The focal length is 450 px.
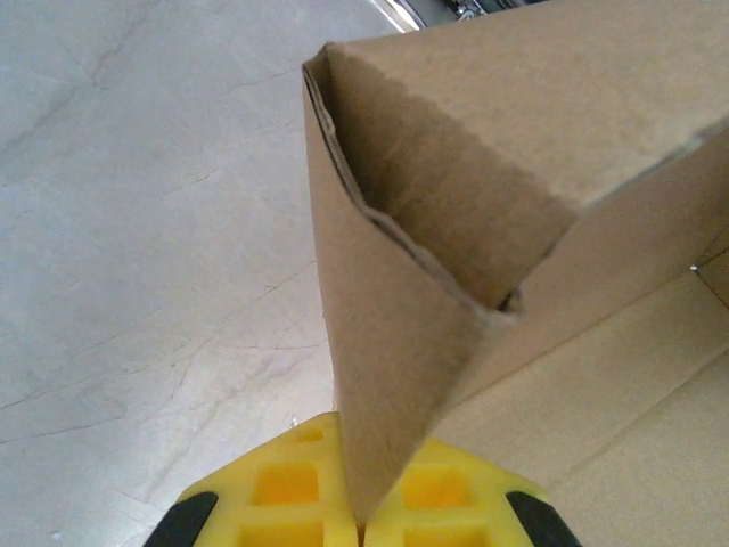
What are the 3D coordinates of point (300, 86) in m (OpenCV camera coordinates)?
(-0.039, -0.127, 0.300)

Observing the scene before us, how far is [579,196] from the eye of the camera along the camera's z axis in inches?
1.66

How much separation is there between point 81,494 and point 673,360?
0.970 feet

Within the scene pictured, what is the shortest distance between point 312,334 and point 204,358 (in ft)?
0.237

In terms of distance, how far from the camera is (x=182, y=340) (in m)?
0.261

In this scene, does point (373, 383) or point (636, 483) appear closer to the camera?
point (373, 383)

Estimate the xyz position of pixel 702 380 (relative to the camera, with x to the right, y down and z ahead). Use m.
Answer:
(0.143, 0.044, 0.184)

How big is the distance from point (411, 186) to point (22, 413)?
25.1 cm

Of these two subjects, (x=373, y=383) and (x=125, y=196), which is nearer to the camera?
(x=373, y=383)

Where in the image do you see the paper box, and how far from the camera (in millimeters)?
(456, 228), 54 millimeters

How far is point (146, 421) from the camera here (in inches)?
9.90

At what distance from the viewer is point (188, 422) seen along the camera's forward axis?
0.864 ft

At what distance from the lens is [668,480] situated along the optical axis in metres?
0.160

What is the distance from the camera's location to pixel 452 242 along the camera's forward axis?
0.055 m

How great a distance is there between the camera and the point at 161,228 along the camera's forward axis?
255 mm

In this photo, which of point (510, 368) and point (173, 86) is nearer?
point (510, 368)

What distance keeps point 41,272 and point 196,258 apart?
0.253 ft

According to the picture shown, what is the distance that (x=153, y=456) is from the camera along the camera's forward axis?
0.831ft
